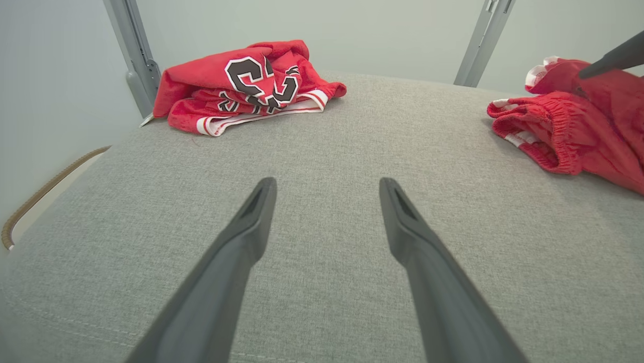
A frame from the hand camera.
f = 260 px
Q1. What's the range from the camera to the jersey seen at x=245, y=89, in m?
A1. About 0.29 m from the camera.

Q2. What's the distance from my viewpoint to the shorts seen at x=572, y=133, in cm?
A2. 26 cm, roughly.

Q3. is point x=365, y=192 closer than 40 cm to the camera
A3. yes

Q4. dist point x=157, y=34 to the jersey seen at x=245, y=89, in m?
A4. roughly 0.73 m

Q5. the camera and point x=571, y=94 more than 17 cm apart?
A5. yes

